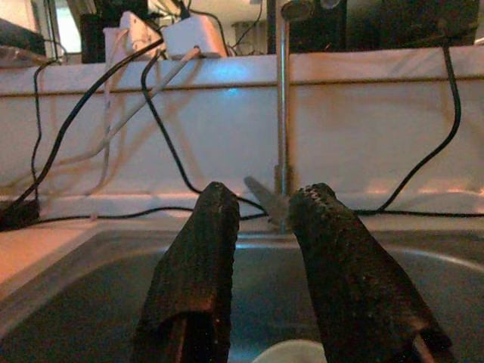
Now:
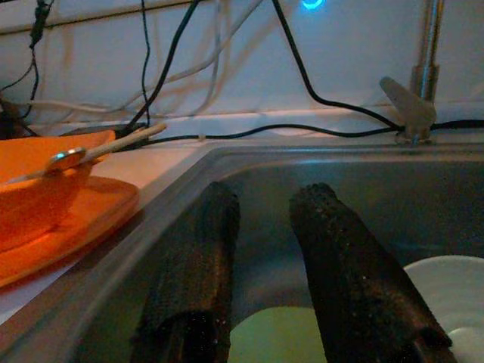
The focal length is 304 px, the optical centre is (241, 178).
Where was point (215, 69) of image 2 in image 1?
[106, 154]
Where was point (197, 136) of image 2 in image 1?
[89, 216]
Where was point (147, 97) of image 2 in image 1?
[36, 177]
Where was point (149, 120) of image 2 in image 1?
[38, 198]
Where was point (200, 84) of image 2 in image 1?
[94, 166]
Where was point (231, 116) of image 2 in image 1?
[125, 196]
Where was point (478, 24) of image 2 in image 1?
[325, 133]
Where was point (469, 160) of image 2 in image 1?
hidden
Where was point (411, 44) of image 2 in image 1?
[277, 145]
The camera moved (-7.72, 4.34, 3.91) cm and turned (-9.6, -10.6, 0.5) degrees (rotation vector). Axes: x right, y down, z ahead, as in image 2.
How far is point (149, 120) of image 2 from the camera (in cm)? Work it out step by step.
Same point in image 1: (38, 198)
Lens distortion: small
Without the rotation = (38, 198) rotated by (9.6, 10.6, -0.5) degrees = (111, 149)
Shift in x = 111 - 149 = -38 px
Pixels from centre = 111 - 241 = -130 px
Depth = (focal length * move right - pixels from centre * move ahead) / shift = (304 * (-7.72) - (-130) * 3.91) / (-38) = (-2346.88 - (-508.3)) / (-38) = -1838.58 / (-38) = 48.4 cm
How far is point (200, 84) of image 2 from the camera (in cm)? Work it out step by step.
Same point in image 1: (94, 166)
Lens distortion: small
Without the rotation = (94, 166) rotated by (9.6, 10.6, -0.5) degrees = (156, 118)
Shift in x = 156 - 200 = -44 px
Pixels from centre = 156 - 241 = -85 px
Depth = (focal length * move right - pixels from centre * move ahead) / shift = (304 * (-7.72) - (-85) * 3.91) / (-44) = (-2346.88 - (-332.35)) / (-44) = -2014.53 / (-44) = 45.8 cm
